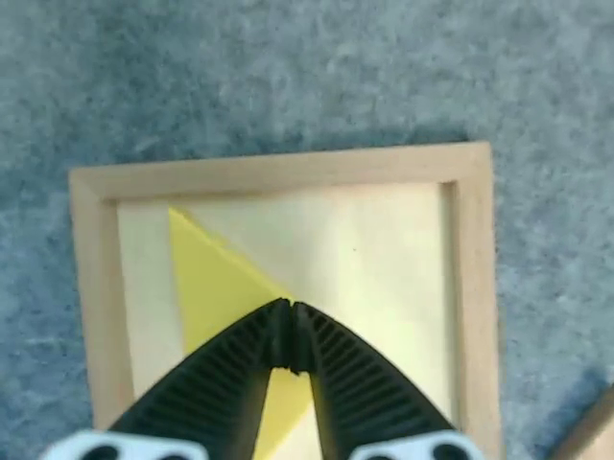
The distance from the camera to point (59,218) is 5.3 in.
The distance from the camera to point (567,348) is 4.9 in.
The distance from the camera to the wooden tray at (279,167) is 4.8 in.
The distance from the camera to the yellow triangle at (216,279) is 5.0 in.
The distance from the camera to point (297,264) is 5.1 in.
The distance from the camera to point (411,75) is 4.8 in.
